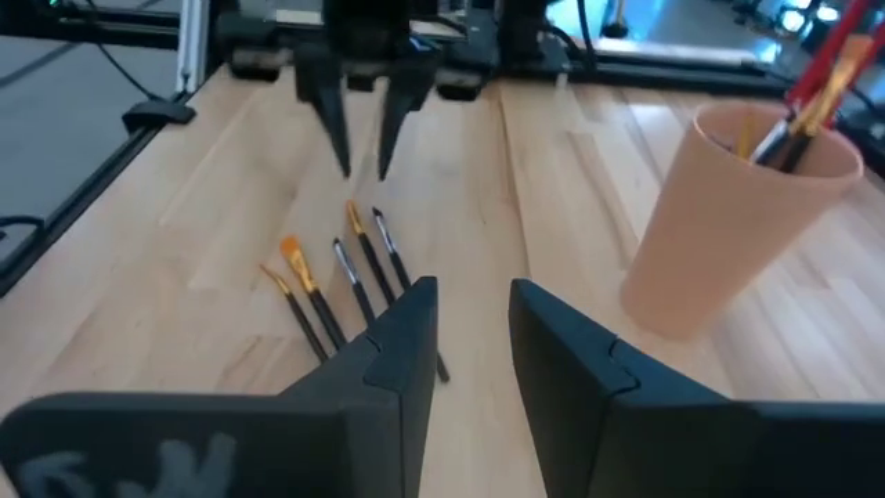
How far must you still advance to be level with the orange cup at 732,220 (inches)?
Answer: The orange cup at 732,220 is 4.5 in ahead.
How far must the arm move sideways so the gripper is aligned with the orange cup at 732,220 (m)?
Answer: Best guess: 0.133 m to the right.
